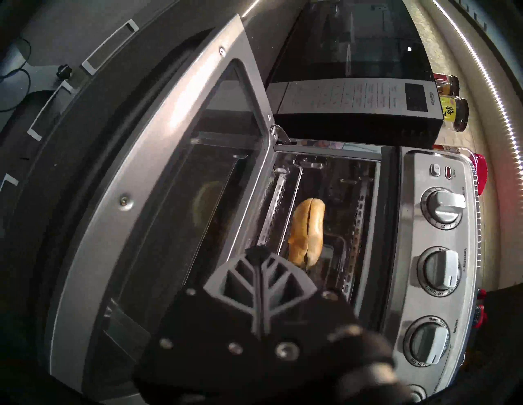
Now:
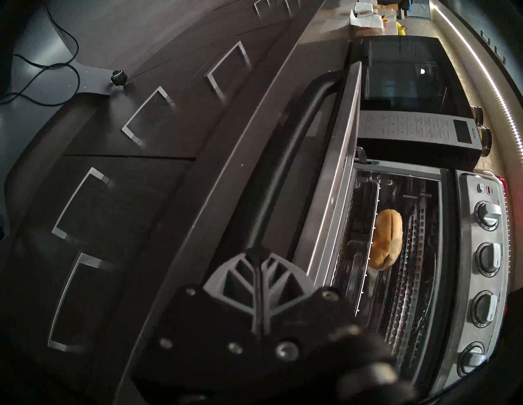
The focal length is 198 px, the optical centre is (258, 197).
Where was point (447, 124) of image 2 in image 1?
[395, 89]
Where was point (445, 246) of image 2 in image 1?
[377, 247]
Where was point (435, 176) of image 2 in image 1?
[374, 155]
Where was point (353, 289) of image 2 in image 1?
hidden
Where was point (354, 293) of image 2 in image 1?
hidden
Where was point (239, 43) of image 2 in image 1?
[129, 21]
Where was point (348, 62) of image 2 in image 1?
[292, 30]
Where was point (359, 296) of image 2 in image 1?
hidden
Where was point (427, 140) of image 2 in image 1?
[366, 110]
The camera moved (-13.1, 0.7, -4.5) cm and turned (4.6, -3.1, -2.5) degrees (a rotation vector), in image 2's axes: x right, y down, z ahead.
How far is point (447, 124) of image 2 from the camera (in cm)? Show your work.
Same point in image 1: (395, 89)
Lens distortion: too large to triangulate
Depth ≈ 31.2 cm
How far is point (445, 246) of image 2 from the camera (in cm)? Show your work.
Same point in image 1: (377, 247)
Lens distortion: too large to triangulate
Depth ≈ 24.3 cm
